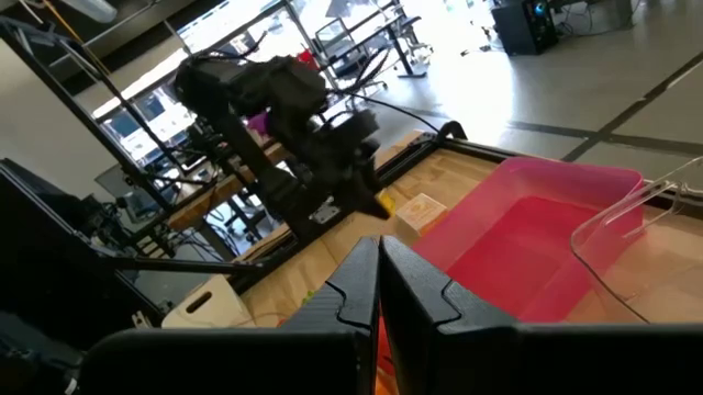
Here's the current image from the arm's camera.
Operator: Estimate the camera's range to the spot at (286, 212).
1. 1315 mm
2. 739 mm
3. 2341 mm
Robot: 2. 739 mm
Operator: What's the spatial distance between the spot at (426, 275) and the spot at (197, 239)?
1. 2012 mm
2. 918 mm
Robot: 1. 2012 mm
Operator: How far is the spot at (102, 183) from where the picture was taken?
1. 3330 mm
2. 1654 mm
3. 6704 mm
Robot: 1. 3330 mm
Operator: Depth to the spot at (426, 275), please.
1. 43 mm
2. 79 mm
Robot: 2. 79 mm
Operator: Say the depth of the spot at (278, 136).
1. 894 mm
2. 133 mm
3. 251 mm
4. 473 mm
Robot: 4. 473 mm
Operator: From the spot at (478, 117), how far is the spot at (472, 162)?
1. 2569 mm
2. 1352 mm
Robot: 1. 2569 mm
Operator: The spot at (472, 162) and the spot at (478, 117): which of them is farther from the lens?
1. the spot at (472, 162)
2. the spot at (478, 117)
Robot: 2. the spot at (478, 117)
